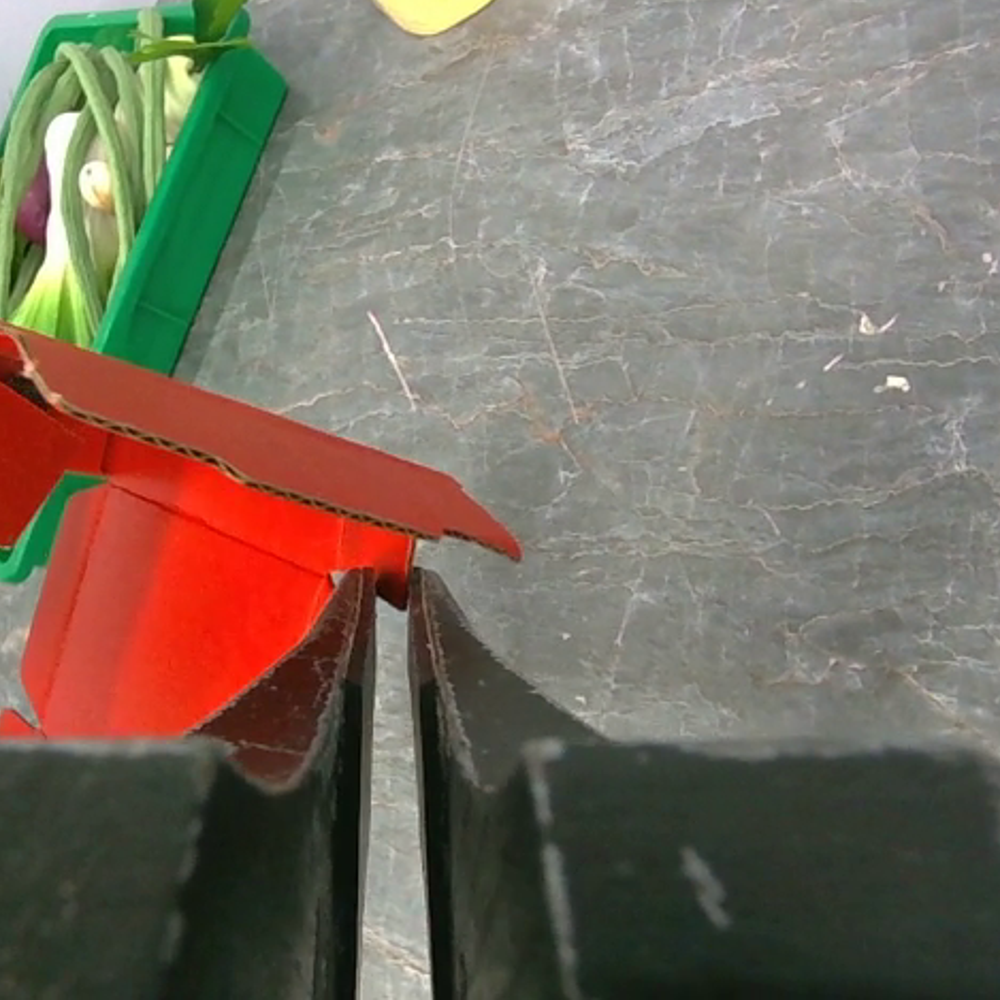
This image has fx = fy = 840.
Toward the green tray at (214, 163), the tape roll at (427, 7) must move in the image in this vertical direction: down.
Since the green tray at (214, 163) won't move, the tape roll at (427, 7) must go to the left in the image to meet it.
